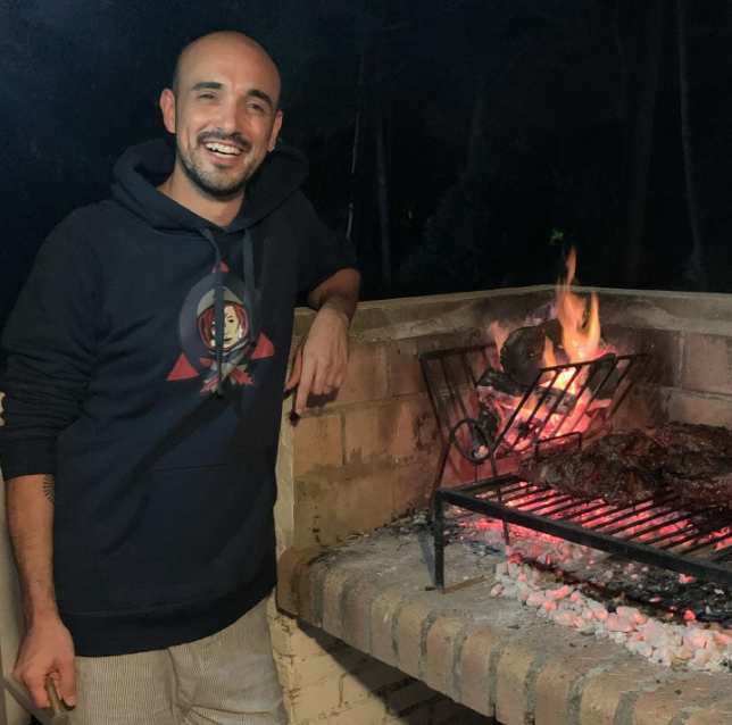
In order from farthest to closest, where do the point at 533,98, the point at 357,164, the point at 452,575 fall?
the point at 533,98 → the point at 357,164 → the point at 452,575

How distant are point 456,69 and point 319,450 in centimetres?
256

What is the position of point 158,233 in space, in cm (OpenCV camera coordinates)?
(-56, -35, 225)

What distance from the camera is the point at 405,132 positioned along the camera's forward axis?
436 centimetres

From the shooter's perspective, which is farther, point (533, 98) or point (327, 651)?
point (533, 98)

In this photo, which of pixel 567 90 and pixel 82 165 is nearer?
pixel 82 165

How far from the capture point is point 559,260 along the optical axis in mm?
5137

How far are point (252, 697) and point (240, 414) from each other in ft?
2.94

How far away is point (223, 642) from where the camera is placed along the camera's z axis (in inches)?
97.5

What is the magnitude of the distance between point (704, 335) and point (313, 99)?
6.71ft

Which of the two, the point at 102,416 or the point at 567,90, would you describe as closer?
the point at 102,416

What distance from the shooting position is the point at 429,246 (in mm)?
4637

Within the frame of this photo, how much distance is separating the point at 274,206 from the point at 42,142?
102 centimetres

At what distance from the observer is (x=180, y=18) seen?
10.8 feet

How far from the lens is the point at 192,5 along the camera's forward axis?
3.35 metres

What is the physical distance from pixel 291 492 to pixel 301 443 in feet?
0.59

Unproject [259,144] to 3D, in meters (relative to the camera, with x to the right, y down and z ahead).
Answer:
(-0.30, -0.62, 2.38)

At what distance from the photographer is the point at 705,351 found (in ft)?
10.9

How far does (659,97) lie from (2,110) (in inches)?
133

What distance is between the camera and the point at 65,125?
9.84 feet

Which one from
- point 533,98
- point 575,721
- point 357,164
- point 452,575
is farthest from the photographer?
point 533,98

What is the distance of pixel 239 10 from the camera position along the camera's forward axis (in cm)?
354

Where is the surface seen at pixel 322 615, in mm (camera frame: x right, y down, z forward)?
(-152, 881, 2902)
